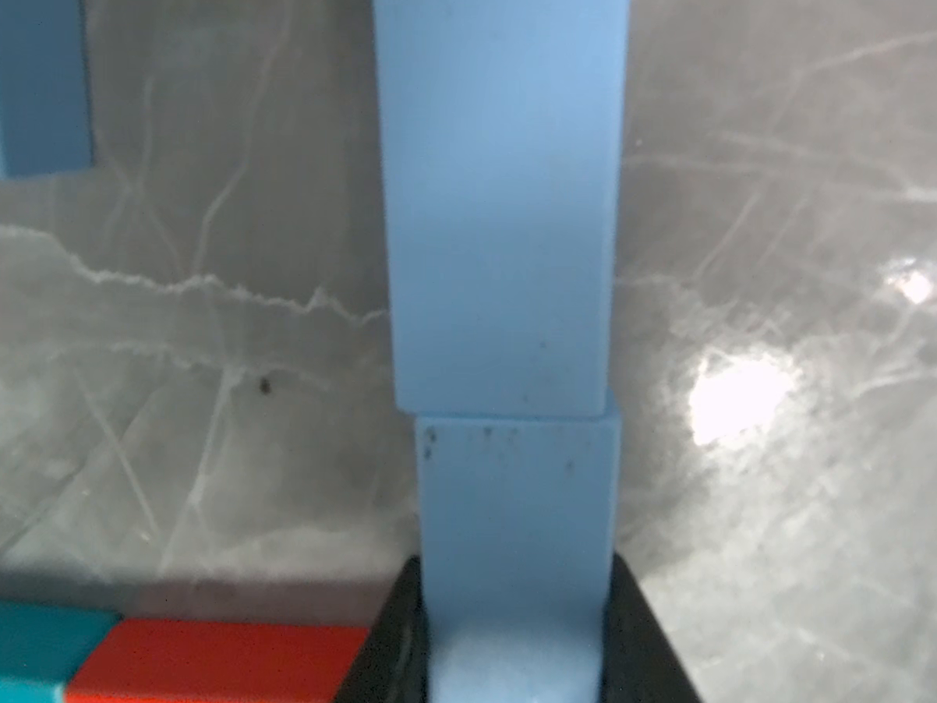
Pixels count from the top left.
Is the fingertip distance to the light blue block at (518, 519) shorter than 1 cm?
No
